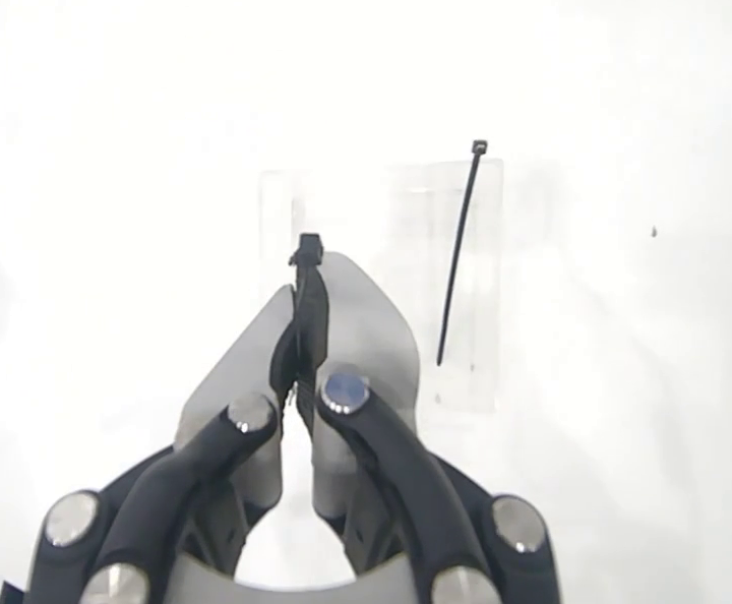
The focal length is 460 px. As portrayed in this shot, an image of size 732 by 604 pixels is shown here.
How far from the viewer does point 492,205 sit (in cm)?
20.7

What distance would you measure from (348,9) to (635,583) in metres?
0.29

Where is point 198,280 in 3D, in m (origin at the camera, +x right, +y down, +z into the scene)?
(-0.090, -0.012, 0.234)

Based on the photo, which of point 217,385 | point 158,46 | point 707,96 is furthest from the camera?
point 158,46

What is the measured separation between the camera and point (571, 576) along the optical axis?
0.703 ft

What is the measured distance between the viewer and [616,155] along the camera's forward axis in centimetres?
19.6

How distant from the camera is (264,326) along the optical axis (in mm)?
110

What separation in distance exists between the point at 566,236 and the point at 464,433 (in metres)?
0.10

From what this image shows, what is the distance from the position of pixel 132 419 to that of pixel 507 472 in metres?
0.20

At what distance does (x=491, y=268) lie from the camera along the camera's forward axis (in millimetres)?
209

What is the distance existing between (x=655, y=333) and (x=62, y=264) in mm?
303

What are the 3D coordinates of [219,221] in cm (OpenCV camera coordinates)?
(-7.8, -4.3, 23.0)

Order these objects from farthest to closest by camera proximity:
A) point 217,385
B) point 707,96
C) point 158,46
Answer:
point 158,46 > point 707,96 > point 217,385

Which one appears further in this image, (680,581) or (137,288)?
(137,288)

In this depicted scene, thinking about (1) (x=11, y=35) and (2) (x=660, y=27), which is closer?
(2) (x=660, y=27)

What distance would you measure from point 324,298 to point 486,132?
137mm

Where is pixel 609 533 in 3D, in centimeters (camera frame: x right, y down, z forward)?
(10.4, 10.0, 21.0)

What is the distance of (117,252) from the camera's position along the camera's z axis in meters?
0.24

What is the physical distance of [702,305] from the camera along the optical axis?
0.647 feet

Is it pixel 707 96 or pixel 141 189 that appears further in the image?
pixel 141 189

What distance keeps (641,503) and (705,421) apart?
44 millimetres

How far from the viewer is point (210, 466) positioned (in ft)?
0.25

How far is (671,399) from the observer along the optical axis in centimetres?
20.2
